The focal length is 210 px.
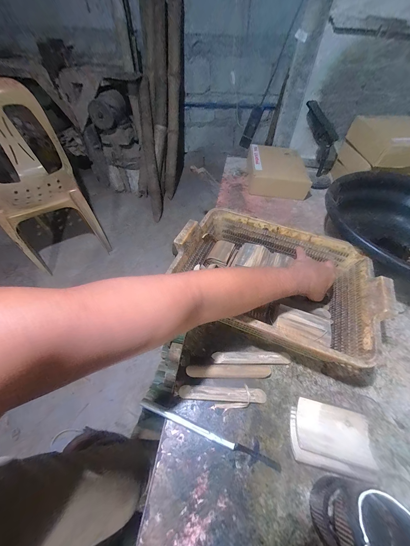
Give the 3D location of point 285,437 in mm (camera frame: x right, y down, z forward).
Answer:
(136, 277, 349)

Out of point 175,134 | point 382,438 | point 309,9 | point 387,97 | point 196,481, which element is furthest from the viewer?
point 175,134

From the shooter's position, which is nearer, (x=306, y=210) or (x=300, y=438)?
(x=300, y=438)

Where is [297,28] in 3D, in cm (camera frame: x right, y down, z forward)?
(28.6, -75.3, 63.9)

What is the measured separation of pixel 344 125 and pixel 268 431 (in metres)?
1.051

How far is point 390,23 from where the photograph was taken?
1.952 ft

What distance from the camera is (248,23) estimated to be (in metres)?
1.147

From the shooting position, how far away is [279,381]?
1.305 feet

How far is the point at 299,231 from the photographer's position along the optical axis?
1.678 ft

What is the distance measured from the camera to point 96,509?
0.338 m

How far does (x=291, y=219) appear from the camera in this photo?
0.715 metres

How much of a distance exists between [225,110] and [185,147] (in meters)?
0.412

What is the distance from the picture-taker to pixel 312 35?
2.068 ft

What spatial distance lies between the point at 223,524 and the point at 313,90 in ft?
3.768

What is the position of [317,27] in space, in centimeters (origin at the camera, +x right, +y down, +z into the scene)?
(33.3, -72.6, 61.4)

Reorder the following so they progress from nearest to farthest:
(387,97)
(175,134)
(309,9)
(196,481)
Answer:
1. (196,481)
2. (309,9)
3. (387,97)
4. (175,134)

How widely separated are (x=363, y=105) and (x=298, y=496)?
1.124 meters

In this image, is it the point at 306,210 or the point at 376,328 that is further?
the point at 306,210

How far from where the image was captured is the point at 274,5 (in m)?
1.096

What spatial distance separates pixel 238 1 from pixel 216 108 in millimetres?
512

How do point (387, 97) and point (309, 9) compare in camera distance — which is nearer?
point (309, 9)

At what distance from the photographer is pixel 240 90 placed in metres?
1.424

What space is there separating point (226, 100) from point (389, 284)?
66.39 inches
